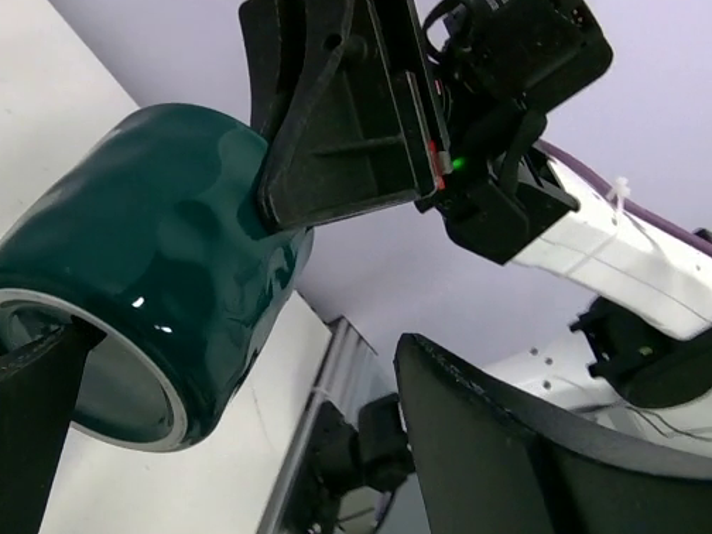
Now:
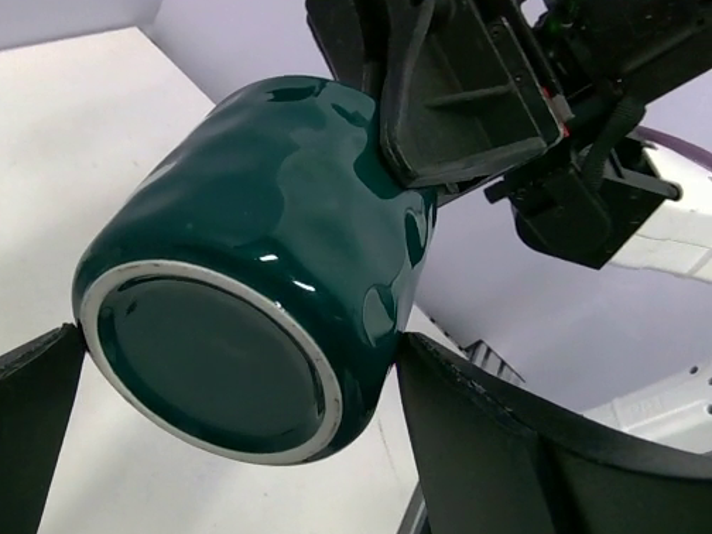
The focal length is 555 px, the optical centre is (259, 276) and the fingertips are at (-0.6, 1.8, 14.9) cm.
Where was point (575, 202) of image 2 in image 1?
[496, 208]
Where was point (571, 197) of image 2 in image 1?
[492, 203]
